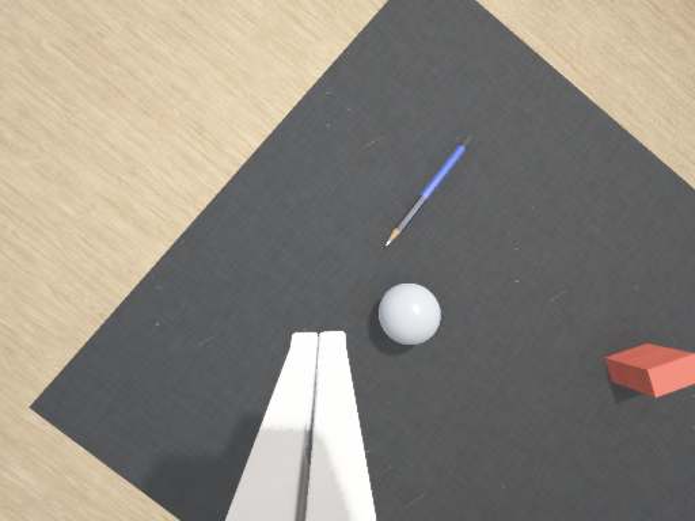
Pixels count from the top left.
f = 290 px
need distance the block near (x=652, y=369) to the pencil near (x=430, y=187)
Tell me briefly.
Approximately 10.7 inches.
need distance pixel (x=437, y=134) to the ball near (x=409, y=314)
Tell me briefly.
Approximately 7.9 inches.
need distance pixel (x=33, y=499) to pixel (x=680, y=4)
Tell me briefly.
Approximately 127.6 inches.
need distance pixel (x=694, y=258) to pixel (x=683, y=64)
Tell me briefly.
Approximately 66.8 inches.
need distance pixel (x=102, y=482) to pixel (x=350, y=335)
Tell me briefly.
Approximately 51.0 inches.
Quick one: depth of the pencil near (x=430, y=187)? Tell me briefly.
Depth: 11.9 inches.
